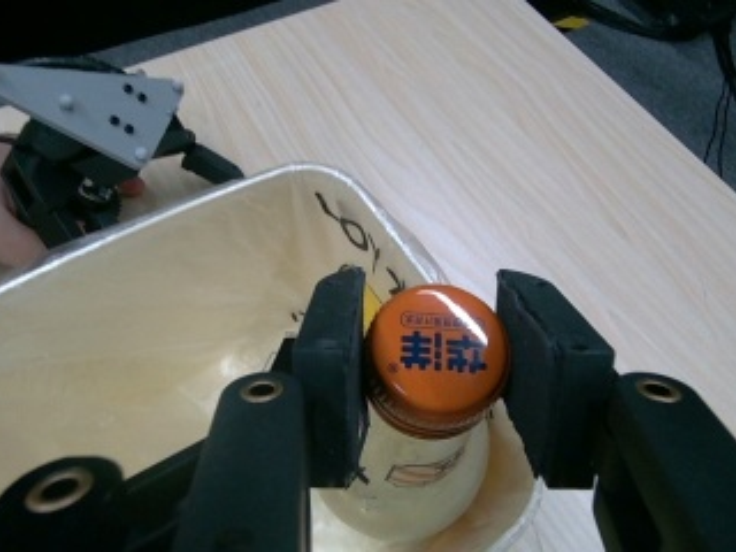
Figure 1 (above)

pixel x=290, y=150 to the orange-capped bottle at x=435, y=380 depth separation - 30.9 centimeters
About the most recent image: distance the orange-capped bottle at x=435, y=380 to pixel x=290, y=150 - 33.8 centimeters
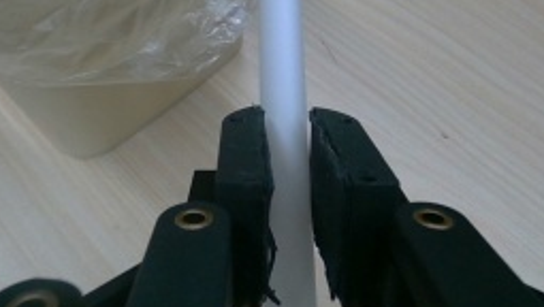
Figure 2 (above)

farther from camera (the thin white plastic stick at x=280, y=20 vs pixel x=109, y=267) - Pixel x=109, y=267
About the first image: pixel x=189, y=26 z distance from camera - 127.6 centimeters
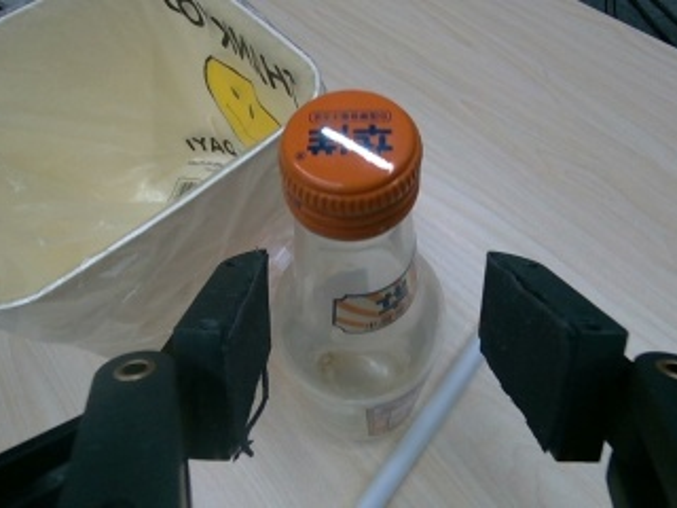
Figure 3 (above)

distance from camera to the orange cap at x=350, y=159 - 8.6 centimeters
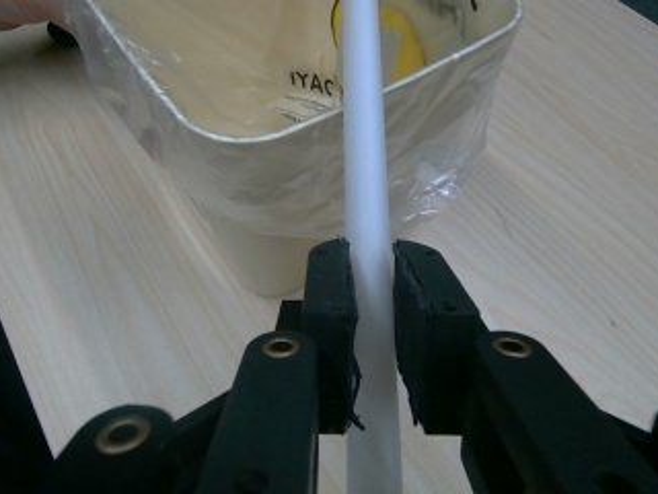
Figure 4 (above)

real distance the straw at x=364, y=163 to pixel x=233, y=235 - 11.4 centimeters
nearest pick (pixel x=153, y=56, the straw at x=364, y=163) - The straw at x=364, y=163
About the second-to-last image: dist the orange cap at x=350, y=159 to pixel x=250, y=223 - 11.2 centimeters
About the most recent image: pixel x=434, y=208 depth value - 21.6 centimeters
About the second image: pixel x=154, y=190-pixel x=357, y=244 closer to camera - Pixel x=357, y=244
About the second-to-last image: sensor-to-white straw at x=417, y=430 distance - 25.4 centimeters
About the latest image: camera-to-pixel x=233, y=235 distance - 21.2 centimeters
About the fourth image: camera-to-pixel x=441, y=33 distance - 22.9 centimeters
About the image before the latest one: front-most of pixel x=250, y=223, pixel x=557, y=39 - Pixel x=250, y=223
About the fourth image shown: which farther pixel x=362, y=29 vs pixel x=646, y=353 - Pixel x=646, y=353
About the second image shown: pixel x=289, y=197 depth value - 9.6 centimeters
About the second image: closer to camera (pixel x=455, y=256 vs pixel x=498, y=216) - Pixel x=455, y=256
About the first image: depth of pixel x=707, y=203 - 38.8 centimeters
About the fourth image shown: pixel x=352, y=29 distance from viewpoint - 13.9 centimeters
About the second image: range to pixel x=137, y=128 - 26.4 centimeters
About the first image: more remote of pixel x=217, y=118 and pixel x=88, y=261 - Pixel x=217, y=118
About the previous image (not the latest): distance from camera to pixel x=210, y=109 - 31.7 centimeters
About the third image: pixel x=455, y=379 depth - 26.6 centimeters
